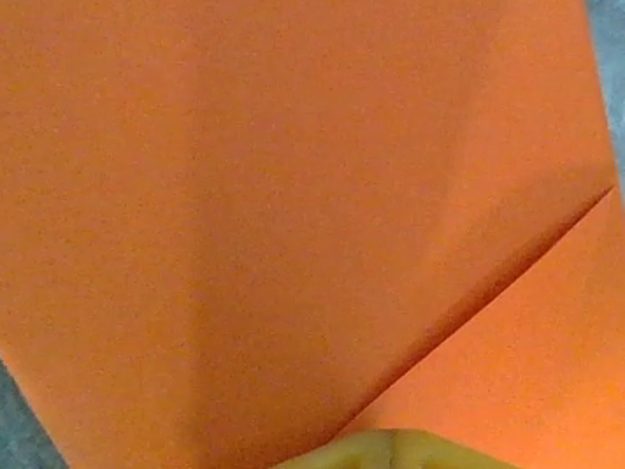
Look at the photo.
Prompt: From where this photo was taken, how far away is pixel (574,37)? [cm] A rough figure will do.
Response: It's 11 cm away.

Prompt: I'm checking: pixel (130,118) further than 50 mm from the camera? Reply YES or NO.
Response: YES

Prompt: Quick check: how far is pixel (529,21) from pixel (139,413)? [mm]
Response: I get 79 mm.

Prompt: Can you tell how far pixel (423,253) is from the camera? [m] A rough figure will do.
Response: Estimated at 0.10 m.

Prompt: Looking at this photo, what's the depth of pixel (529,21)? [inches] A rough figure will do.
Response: Close to 4 in.

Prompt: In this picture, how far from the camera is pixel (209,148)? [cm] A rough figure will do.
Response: About 8 cm.

